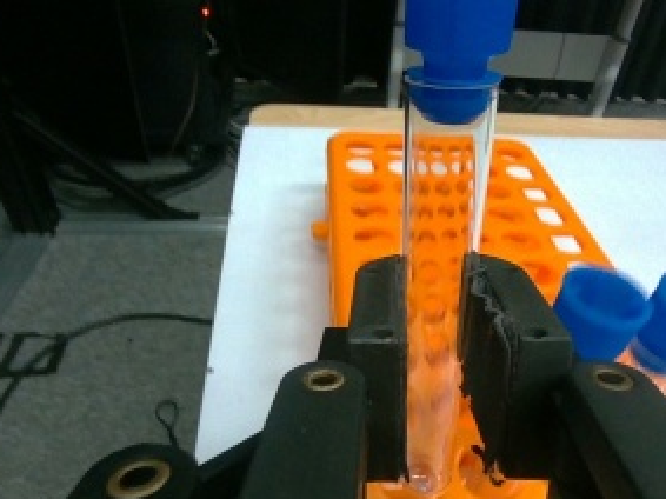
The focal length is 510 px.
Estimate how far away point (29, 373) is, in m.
0.954
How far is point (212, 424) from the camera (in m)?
0.204
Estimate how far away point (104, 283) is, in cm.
115.6
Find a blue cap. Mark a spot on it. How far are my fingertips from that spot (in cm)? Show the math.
Where the fingertips would meet: at (432, 317), depth ~ 11.4 cm
Blue cap: at (601, 304), depth ~ 8.9 cm
Forward = object depth - fingertip depth = 8.9 - 11.4 = -2.5 cm
Right of the fingertips ~ 2.8 cm
Down from the fingertips ~ -0.4 cm
Total distance = sqrt(forward**2 + right**2 + down**2) = sqrt((-2.5)**2 + 2.8**2 + (-0.4)**2) = 3.8 cm
